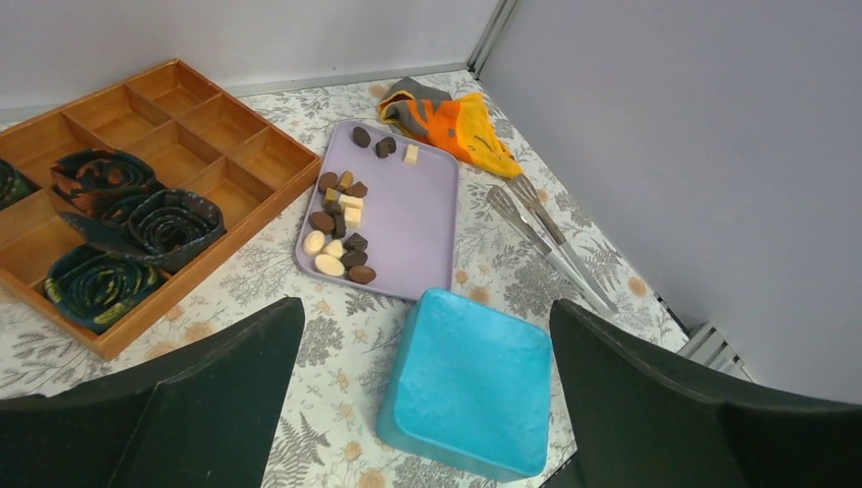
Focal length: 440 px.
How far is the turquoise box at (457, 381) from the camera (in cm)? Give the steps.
True size ~ 19.3 cm
Edges: (394, 361), (549, 410)
Apparent size = sqrt((549 - 394)**2 + (410 - 361)**2) = 163 px
Distance from the camera = focal length * true size / apparent size = 440 * 19.3 / 163 = 52.1 cm
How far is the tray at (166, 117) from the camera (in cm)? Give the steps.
True size ~ 27.1 cm
Edges: (60, 107), (207, 275)
Apparent size = sqrt((207 - 60)**2 + (275 - 107)**2) = 223 px
Distance from the camera = focal length * true size / apparent size = 440 * 27.1 / 223 = 53.5 cm
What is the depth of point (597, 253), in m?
0.795
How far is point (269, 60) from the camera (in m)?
0.706
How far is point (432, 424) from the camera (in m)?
0.457
